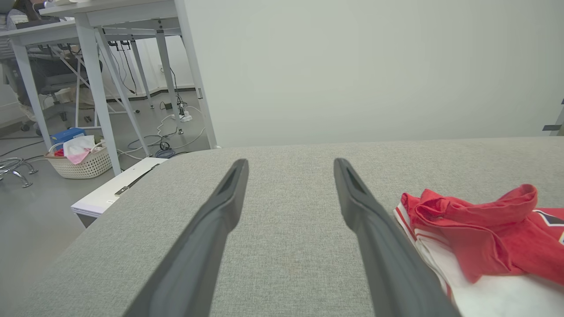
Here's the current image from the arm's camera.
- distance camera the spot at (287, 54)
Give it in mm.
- 642 mm
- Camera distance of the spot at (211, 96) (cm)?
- 72.9 cm
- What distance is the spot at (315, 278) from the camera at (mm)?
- 224 mm
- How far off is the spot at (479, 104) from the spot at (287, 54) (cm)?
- 63.1 cm
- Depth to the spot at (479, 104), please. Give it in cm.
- 66.6 cm
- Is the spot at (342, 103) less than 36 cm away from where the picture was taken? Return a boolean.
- False
